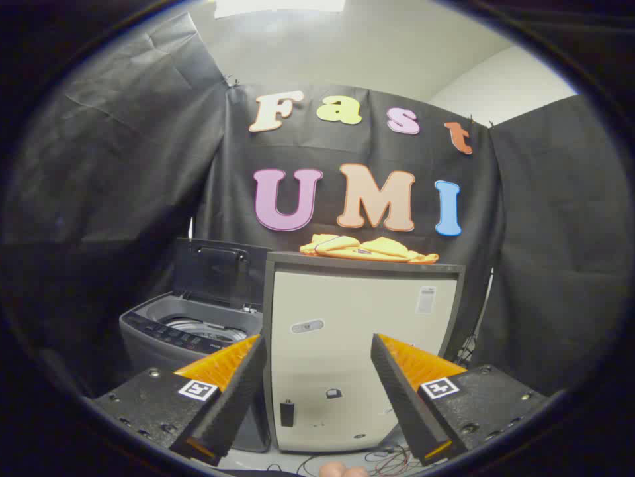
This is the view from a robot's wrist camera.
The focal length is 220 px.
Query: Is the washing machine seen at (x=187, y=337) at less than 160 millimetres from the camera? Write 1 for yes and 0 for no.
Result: 0
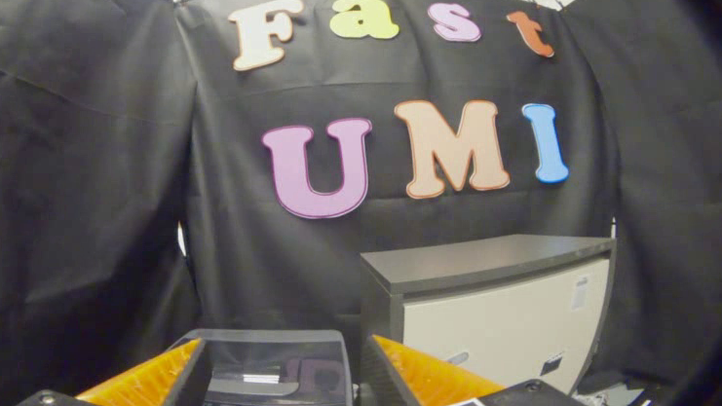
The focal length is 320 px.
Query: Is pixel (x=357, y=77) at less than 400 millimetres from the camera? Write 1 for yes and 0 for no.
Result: 0
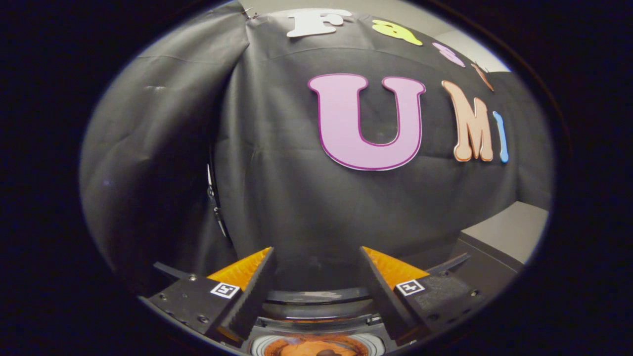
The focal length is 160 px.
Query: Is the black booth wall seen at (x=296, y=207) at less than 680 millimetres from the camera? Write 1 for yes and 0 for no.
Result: 1
